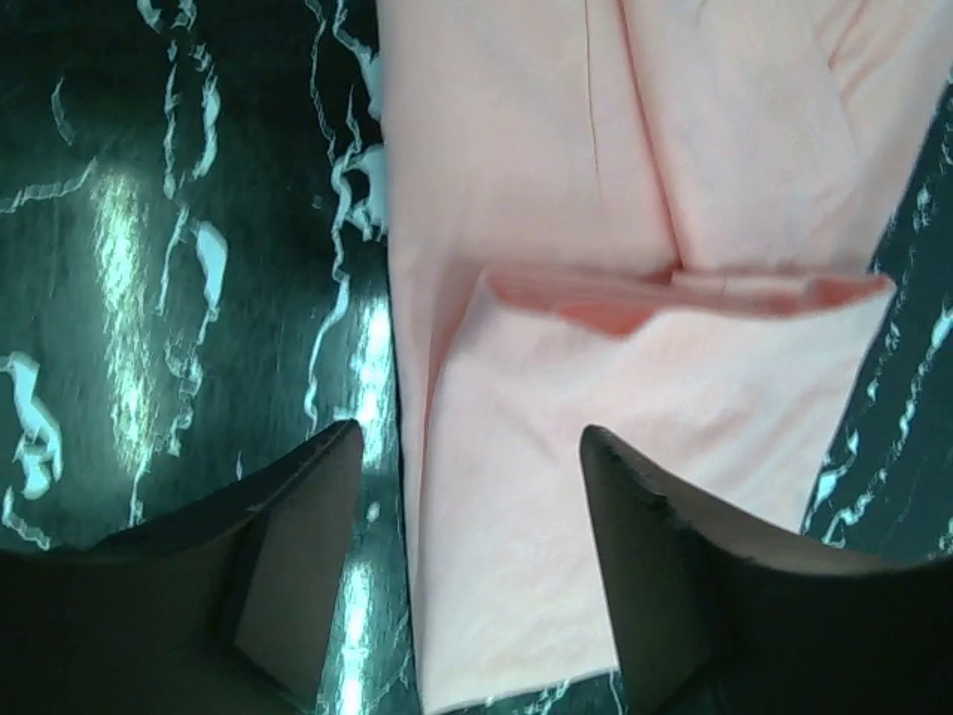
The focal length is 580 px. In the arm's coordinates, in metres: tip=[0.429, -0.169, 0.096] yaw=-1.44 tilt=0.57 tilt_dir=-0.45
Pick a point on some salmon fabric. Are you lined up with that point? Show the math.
Salmon fabric: at (646, 192)
Going straight down, the gripper lands at: (405, 338)
Gap right in the image ≈ 0.098 m
Gap up in the image ≈ 0.050 m
Image right, in the arm's axes = (cos(yaw), sin(yaw)) = (cos(-1.44), sin(-1.44)) = (0.130, -0.991)
Image up, in the arm's axes = (-sin(yaw), cos(yaw)) = (0.991, 0.130)
Move = gap right × image right + gap up × image up = 0.098 × (0.130, -0.991) + 0.050 × (0.991, 0.130) = (0.062, -0.091) m
Target = tip + move = (0.429, -0.169) + (0.062, -0.091) = (0.491, -0.260) m
Distance to move = √(0.062² + (-0.091)²) = 0.110 m
Lined up (within 0.02 m)? 0.110 ≥ 0.02, so no
